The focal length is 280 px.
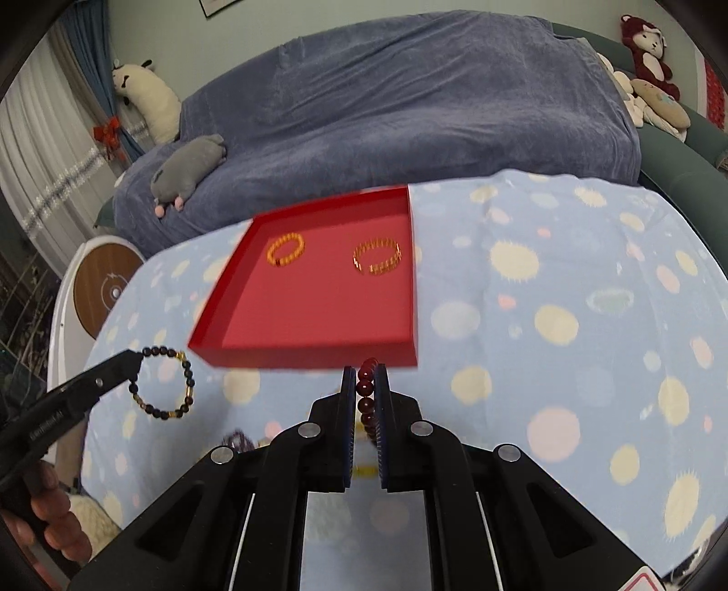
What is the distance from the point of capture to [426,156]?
0.76m

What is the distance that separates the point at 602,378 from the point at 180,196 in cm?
134.2

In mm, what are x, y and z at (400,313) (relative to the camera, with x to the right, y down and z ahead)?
(35, 7, 282)

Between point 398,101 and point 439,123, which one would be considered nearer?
point 439,123

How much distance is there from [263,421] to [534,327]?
10.71 inches

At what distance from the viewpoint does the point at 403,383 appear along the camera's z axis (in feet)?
0.77

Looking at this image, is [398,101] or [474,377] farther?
[398,101]

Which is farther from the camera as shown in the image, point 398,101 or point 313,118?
point 313,118

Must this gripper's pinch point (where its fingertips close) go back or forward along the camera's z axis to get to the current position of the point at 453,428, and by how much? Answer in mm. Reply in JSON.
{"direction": "forward", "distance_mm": 70}

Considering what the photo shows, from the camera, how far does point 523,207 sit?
340 millimetres

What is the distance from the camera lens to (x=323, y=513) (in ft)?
0.58

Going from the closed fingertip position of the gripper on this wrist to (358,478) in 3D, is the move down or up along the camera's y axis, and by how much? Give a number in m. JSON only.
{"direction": "down", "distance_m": 0.098}

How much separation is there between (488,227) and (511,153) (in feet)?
1.99

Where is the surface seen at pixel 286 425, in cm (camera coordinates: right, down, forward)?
(-7.2, 10.9, 23.5)

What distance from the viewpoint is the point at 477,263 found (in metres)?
0.30

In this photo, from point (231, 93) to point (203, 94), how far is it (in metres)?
0.23

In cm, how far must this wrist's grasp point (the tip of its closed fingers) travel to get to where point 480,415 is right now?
12.4

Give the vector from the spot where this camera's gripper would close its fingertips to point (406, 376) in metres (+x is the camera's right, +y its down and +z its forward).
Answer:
(0.035, 0.024, 0.109)

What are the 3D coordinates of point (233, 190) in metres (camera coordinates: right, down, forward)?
(-0.483, -0.424, 0.887)

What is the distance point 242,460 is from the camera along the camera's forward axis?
64 millimetres

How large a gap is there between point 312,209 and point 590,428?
0.42 m

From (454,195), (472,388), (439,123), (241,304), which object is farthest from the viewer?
(439,123)

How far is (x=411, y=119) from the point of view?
31.91 inches

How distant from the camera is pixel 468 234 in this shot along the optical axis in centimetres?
33.3

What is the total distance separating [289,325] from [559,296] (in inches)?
11.66

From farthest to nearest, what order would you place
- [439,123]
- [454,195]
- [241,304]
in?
[439,123]
[454,195]
[241,304]

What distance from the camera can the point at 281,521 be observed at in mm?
42
